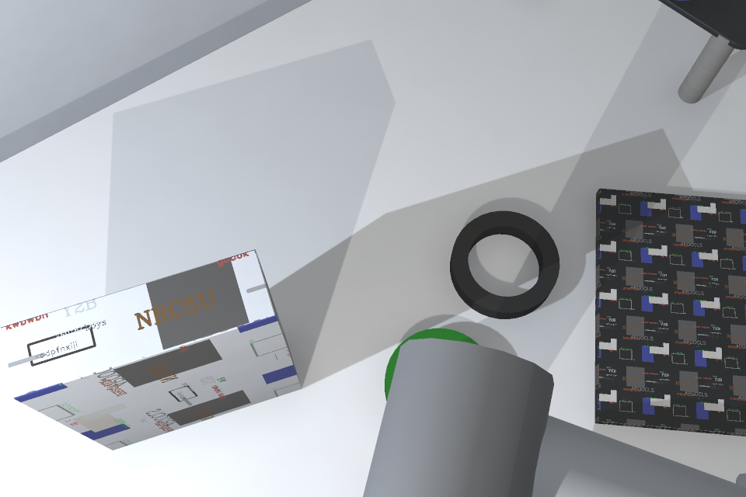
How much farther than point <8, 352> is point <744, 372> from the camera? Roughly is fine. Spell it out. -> twenty-five centimetres
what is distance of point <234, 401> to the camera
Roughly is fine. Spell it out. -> eighty-eight centimetres
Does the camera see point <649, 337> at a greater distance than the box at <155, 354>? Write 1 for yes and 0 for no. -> 1
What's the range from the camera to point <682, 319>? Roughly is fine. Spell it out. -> ninety-four centimetres
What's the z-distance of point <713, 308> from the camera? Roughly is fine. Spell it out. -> ninety-four centimetres
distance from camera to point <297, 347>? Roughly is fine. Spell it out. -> ninety-four centimetres
